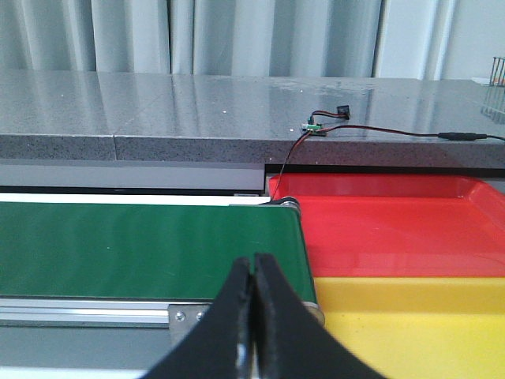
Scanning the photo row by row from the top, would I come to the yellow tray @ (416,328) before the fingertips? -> No.
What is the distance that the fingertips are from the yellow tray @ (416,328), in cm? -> Around 29.6cm, I'd say.
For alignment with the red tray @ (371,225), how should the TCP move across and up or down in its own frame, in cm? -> It's 15.8cm to the right and 17.1cm down in the gripper's frame.
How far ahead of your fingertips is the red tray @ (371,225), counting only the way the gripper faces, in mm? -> 376mm or so.
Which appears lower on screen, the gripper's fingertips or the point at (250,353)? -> The point at (250,353) is lower in the camera image.
